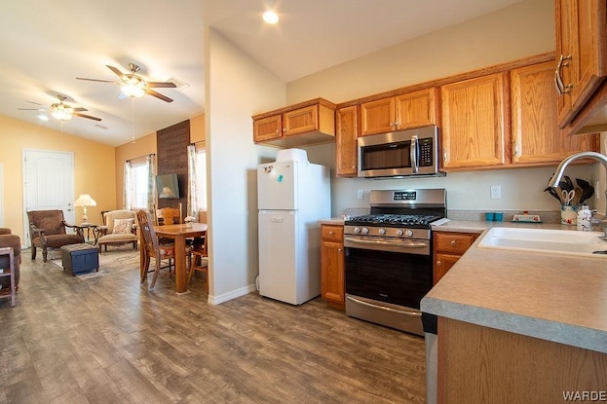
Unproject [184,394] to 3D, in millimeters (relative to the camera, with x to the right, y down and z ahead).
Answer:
(-699, 1133, 1689)

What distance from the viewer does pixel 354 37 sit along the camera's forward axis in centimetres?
297

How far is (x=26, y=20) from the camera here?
322 cm

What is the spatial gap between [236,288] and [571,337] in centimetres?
314

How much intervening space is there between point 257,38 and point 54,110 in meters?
4.61

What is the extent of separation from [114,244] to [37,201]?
292cm

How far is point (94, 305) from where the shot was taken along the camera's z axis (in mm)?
3135

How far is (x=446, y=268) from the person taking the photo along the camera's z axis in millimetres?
2195

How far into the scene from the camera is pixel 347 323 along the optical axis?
2582 millimetres

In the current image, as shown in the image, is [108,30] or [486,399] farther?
[108,30]

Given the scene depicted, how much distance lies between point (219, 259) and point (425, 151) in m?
2.34

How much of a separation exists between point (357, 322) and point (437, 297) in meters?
2.12

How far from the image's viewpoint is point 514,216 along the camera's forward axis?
2.39 meters

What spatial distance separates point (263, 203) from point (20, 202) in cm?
727

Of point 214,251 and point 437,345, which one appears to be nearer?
point 437,345

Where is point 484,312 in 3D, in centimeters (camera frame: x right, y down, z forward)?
(38, 23, 60)

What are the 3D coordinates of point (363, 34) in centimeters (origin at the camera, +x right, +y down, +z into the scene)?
(62, -172, 291)

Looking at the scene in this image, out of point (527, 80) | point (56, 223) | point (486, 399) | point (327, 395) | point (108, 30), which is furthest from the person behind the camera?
point (56, 223)

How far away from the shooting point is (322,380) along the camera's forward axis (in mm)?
1804

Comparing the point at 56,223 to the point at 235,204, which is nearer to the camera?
the point at 235,204

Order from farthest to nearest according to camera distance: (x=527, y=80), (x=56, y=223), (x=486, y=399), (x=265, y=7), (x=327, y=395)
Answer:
(x=56, y=223) → (x=265, y=7) → (x=527, y=80) → (x=327, y=395) → (x=486, y=399)

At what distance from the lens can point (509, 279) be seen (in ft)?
2.59

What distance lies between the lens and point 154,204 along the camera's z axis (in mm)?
6878
